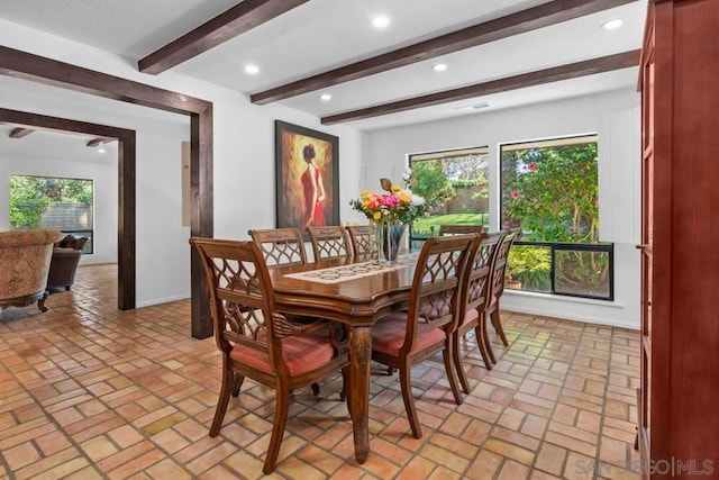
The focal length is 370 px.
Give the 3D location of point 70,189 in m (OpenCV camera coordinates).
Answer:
(-6.72, -1.17, 8.59)

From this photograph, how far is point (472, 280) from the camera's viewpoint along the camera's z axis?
2270 mm

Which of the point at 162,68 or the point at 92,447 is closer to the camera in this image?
the point at 92,447

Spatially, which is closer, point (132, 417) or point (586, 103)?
point (132, 417)

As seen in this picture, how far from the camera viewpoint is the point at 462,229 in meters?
3.74

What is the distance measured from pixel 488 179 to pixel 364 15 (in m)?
2.87

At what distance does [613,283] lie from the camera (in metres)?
3.91

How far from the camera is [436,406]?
2.22 meters

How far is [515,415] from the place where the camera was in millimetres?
2117

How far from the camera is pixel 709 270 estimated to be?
1.00m

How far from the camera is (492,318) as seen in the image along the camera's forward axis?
324cm

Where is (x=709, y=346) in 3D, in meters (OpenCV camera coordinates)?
(0.96, 0.29, 1.01)

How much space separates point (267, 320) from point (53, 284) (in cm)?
583

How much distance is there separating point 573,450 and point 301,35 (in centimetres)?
304

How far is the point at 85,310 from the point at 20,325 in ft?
2.21

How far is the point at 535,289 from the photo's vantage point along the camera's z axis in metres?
4.42

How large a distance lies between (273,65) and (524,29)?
6.57ft

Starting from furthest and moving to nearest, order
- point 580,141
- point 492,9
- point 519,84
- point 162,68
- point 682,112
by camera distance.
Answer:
point 580,141 → point 519,84 → point 162,68 → point 492,9 → point 682,112

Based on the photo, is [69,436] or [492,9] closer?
[69,436]

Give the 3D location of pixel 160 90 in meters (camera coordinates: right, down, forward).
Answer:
(-1.73, -1.30, 3.21)

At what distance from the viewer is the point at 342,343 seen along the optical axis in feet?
6.26

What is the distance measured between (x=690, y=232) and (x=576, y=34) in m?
2.29

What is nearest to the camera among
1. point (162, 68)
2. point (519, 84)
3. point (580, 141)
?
point (162, 68)
